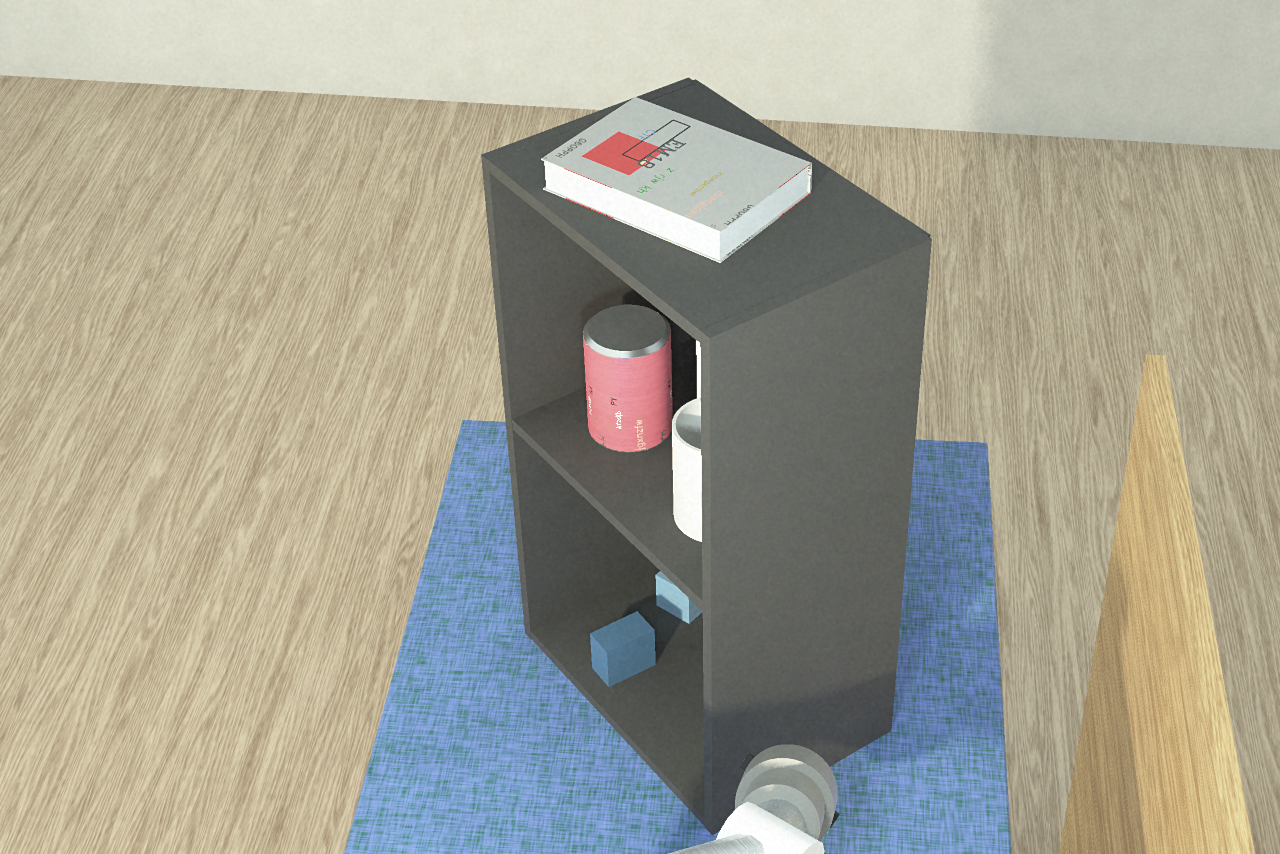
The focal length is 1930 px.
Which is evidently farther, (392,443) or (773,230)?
(392,443)

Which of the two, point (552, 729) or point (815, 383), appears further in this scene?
point (552, 729)

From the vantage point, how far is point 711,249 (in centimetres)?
141.9

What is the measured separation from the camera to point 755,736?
164.7 cm

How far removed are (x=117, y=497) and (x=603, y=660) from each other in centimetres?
167.2

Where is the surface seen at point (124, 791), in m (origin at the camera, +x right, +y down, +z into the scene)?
(-0.734, 0.519, 2.745)

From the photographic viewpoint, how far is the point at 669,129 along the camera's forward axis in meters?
1.514

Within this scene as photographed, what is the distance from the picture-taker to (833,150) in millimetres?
4038

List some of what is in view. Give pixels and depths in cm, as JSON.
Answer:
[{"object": "book", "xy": [677, 178], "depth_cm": 145.8}]

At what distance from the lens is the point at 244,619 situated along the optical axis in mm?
3007

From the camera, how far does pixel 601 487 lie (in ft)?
5.352

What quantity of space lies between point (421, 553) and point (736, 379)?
1793 mm

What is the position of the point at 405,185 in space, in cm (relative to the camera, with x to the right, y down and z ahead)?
(-48.4, -49.8, 397.7)

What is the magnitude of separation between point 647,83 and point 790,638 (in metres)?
2.695

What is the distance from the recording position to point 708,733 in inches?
63.42

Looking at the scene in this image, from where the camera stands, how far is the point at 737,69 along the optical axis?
407.8 cm

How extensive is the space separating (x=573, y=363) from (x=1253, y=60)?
2.611m

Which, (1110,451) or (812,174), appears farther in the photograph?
(1110,451)
